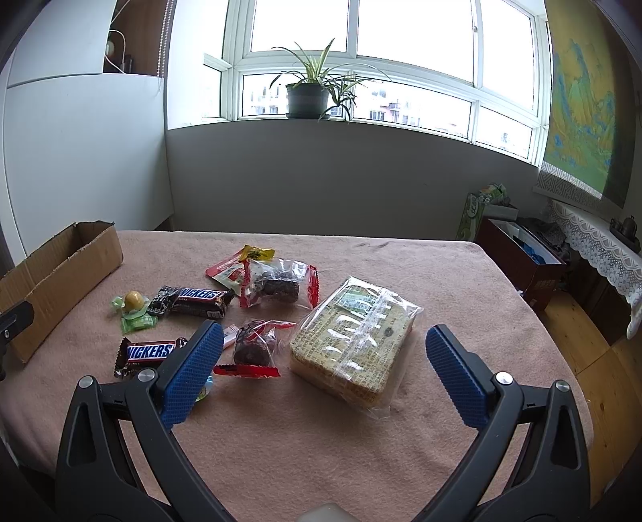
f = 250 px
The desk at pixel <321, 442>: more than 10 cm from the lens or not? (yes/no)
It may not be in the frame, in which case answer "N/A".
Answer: yes
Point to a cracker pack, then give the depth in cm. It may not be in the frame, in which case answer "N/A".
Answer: <353, 341>, 18 cm
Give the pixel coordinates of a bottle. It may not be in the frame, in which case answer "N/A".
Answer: N/A
